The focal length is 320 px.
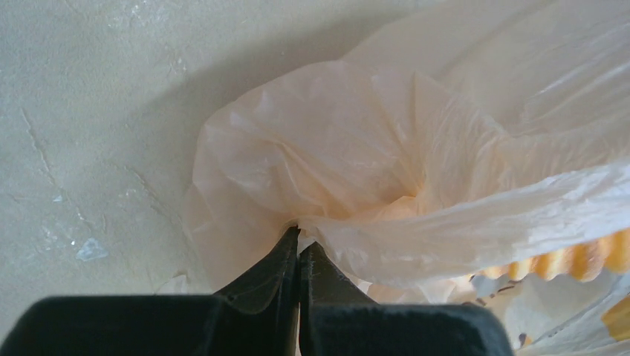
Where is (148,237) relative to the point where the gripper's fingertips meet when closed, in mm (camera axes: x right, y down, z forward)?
(-116, 17, 82)

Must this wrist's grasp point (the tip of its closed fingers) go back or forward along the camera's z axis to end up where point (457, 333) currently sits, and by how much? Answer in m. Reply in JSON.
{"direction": "back", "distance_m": 0.117}

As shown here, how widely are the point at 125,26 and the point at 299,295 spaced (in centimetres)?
18.8

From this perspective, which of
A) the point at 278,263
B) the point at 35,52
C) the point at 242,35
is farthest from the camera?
the point at 242,35

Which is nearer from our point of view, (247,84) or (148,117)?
(148,117)

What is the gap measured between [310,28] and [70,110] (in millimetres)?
169

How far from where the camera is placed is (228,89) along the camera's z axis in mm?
225

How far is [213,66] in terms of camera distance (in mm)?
214

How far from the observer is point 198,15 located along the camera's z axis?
0.198 meters

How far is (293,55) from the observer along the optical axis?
9.59 inches

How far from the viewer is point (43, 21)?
0.161 metres

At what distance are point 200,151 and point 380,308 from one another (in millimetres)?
204

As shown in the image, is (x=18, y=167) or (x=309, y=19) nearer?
(x=18, y=167)

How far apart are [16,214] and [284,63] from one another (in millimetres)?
193

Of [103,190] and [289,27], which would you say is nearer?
[103,190]

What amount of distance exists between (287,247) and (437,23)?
24.9 centimetres

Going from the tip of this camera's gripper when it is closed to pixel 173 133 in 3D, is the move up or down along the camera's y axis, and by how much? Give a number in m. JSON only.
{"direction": "up", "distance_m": 0.056}

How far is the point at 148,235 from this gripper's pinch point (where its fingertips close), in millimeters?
142

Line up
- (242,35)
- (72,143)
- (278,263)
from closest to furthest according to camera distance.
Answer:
(278,263)
(72,143)
(242,35)

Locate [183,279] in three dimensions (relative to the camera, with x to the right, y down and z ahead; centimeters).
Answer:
(-11.1, 8.1, 25.8)

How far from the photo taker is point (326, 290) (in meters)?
0.078

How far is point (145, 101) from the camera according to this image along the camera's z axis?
19.9 cm

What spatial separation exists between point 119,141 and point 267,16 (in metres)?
0.129

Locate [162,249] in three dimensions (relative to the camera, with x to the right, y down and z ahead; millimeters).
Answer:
(-119, 52, 240)

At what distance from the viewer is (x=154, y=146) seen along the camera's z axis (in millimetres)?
211

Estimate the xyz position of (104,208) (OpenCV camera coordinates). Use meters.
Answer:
(-0.141, 0.018, 0.207)

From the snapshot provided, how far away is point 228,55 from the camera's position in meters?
0.217
